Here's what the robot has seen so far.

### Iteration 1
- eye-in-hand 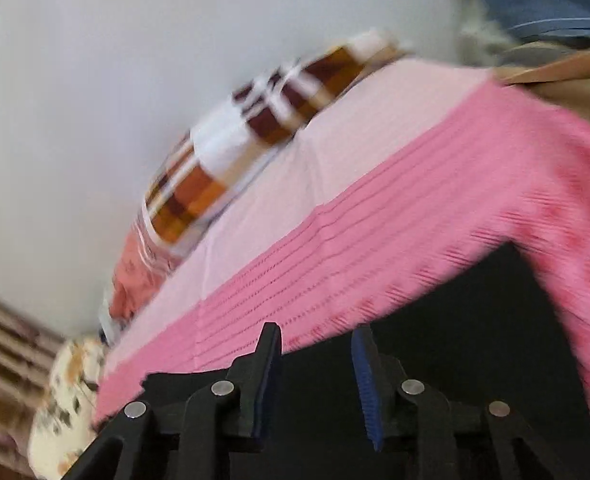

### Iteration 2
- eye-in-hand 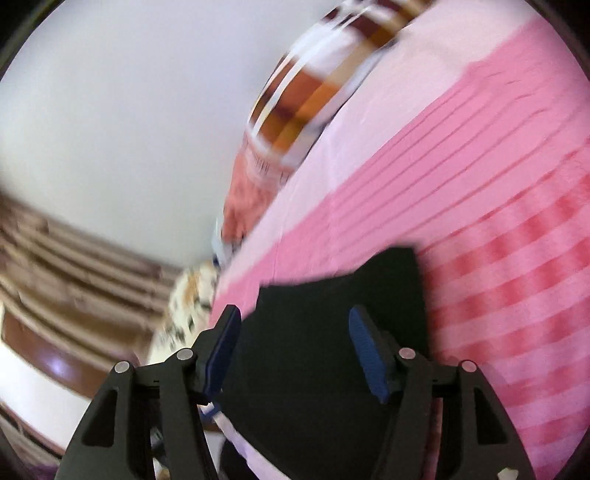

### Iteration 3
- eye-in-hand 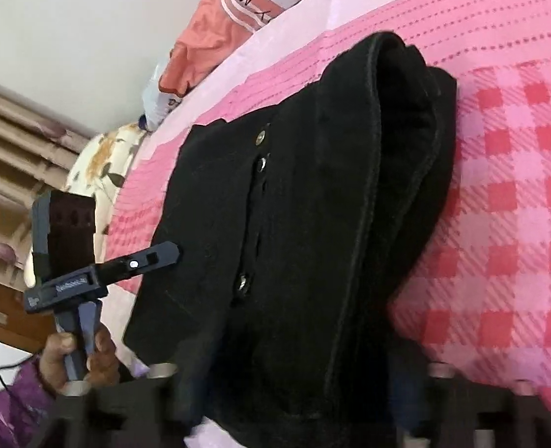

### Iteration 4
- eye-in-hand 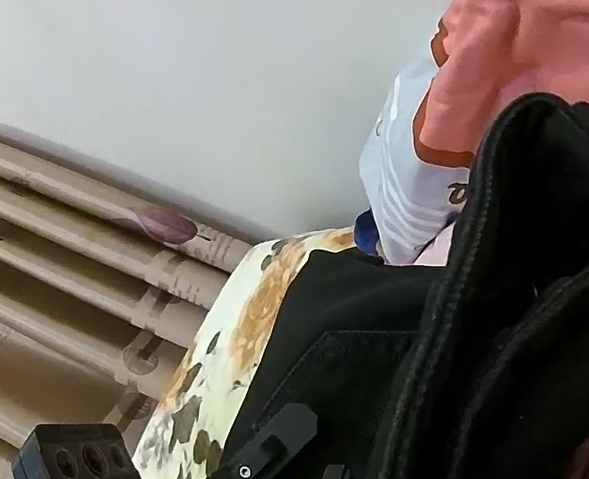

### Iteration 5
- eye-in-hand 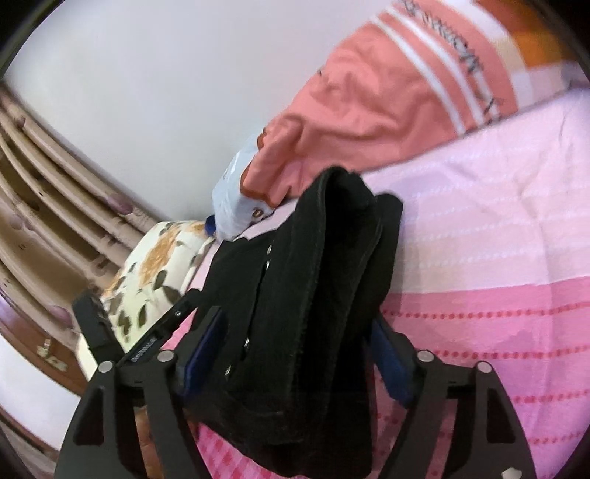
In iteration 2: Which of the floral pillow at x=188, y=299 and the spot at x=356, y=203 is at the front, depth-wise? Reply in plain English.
The spot at x=356, y=203 is the nearer one.

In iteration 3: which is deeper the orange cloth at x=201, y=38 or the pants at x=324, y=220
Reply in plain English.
The orange cloth is the farther one.

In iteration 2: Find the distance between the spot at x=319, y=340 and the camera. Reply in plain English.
Close to 188 mm.

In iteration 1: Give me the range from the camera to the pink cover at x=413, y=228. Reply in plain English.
Close to 198 mm.

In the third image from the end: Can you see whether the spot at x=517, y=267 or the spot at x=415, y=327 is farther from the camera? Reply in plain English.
The spot at x=415, y=327, I'd say.

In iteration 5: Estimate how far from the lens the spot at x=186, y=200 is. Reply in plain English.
I'd say 656 mm.

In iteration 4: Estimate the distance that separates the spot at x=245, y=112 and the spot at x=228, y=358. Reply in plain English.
About 332 mm, straight-line.

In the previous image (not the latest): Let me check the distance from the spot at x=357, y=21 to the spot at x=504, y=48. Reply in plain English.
They're about 290 mm apart.

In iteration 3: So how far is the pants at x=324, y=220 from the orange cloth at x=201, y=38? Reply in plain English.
About 526 mm apart.

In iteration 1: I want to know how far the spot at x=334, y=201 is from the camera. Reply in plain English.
It's 286 mm away.

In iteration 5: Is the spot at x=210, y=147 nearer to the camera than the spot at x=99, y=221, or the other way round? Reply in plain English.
The closer one is the spot at x=210, y=147.

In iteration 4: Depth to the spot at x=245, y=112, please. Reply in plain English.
Maybe 663 mm.

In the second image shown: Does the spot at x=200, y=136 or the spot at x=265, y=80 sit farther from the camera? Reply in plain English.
The spot at x=200, y=136, I'd say.

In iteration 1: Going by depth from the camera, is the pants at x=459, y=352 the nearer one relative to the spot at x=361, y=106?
yes

